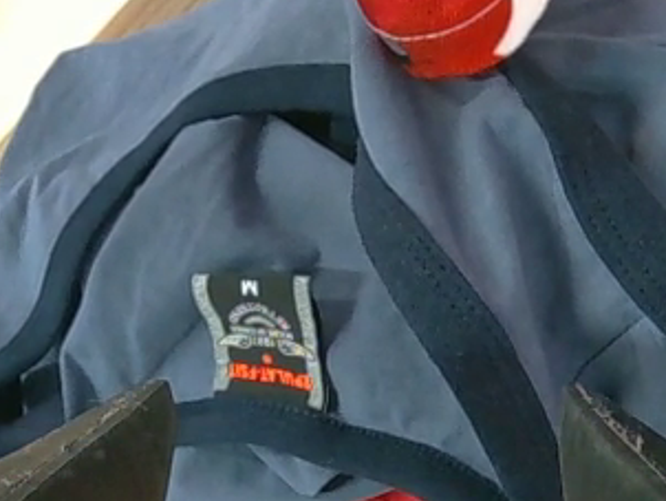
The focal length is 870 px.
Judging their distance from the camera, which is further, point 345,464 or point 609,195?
point 345,464

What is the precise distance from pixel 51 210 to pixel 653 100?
22.7cm

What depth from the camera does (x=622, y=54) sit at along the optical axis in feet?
0.64

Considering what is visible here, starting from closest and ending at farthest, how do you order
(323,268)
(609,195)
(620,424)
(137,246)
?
(620,424)
(609,195)
(323,268)
(137,246)

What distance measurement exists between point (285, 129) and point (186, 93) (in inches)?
2.39

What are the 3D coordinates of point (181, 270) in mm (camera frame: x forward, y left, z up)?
(277, 47, -7)

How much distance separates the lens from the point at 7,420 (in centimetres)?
32.8

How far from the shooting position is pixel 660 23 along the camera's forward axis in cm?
19.6

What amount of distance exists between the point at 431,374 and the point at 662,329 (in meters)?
0.07

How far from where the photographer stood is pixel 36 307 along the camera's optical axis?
1.079ft

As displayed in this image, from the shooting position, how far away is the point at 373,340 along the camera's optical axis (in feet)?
0.80

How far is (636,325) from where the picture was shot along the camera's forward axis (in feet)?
0.60

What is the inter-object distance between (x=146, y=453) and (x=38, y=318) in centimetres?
21.0

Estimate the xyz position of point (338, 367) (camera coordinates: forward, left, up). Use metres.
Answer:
(0.250, -0.002, -0.034)

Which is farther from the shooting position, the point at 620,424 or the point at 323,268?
the point at 323,268

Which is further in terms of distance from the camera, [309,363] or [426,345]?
[309,363]

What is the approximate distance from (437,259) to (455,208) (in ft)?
0.04

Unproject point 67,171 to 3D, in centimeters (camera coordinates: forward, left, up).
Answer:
(33.8, 10.0, 3.0)

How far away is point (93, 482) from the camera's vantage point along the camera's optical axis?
0.368ft

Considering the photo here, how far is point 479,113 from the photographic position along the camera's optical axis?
0.617ft

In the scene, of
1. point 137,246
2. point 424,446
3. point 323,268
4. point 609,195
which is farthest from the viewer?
point 137,246

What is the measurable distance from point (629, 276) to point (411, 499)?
132 mm

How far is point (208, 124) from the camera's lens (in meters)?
0.29
